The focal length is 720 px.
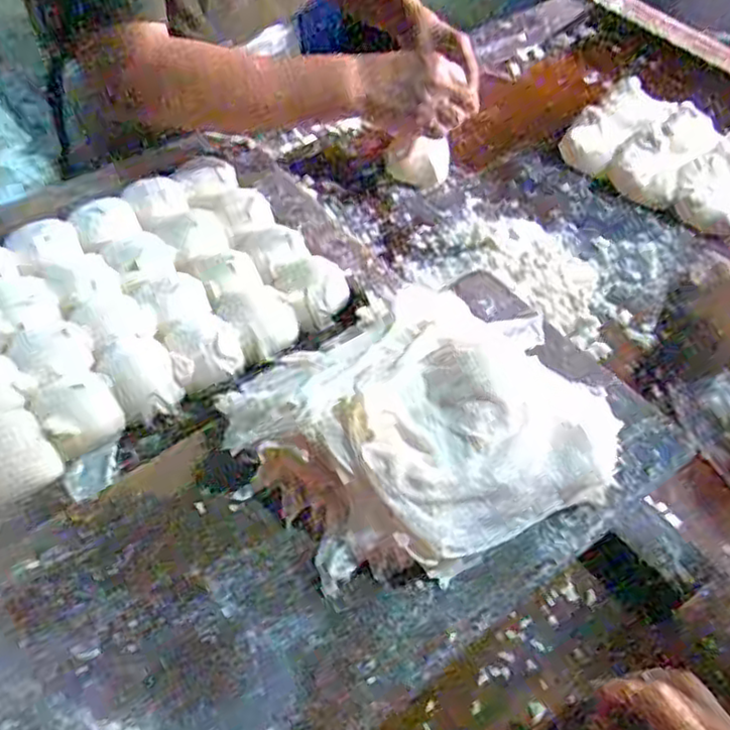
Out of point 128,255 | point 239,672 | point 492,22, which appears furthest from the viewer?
point 492,22

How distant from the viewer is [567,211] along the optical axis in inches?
30.83

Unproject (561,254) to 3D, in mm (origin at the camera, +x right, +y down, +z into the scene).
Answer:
(197, -111, 724)

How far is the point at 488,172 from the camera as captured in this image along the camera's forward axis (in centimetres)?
81.1

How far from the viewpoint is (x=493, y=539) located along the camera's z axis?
456mm

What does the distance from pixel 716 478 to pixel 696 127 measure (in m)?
0.457

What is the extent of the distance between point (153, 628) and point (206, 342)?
0.793 ft

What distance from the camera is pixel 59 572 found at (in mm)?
447

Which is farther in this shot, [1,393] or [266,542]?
[1,393]

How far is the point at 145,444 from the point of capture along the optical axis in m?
0.569

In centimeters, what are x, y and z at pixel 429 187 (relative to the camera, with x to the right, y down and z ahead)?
(7.0, -19.4, 78.5)

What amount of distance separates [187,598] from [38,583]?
0.092 metres

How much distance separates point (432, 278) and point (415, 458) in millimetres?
293

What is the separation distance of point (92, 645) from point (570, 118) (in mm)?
744

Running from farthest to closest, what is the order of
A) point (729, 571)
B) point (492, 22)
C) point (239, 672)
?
1. point (492, 22)
2. point (729, 571)
3. point (239, 672)

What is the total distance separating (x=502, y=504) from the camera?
1.501 ft

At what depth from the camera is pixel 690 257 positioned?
74.4cm

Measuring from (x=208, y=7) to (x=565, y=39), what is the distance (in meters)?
0.501

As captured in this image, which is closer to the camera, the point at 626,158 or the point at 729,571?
the point at 729,571

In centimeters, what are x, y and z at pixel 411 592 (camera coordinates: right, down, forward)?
(2.9, 14.2, 44.9)

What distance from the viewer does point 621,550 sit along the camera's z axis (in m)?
0.518

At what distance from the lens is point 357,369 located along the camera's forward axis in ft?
1.583

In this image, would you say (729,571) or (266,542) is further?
(729,571)
